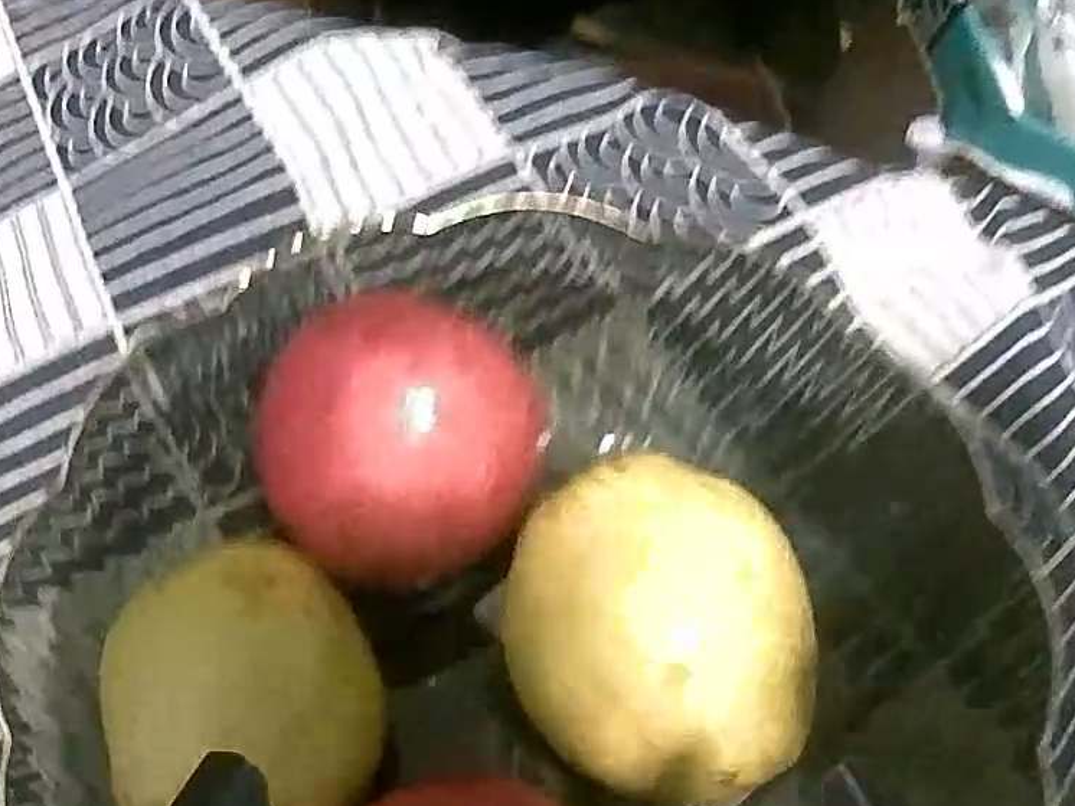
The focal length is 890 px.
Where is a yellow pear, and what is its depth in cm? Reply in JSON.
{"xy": [662, 625], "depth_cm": 17.2}
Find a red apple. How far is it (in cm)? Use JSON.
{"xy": [402, 437], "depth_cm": 18.2}
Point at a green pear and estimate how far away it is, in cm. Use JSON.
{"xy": [244, 689], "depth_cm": 15.7}
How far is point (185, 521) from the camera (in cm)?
23.2
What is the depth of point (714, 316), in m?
0.253
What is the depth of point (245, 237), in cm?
26.1
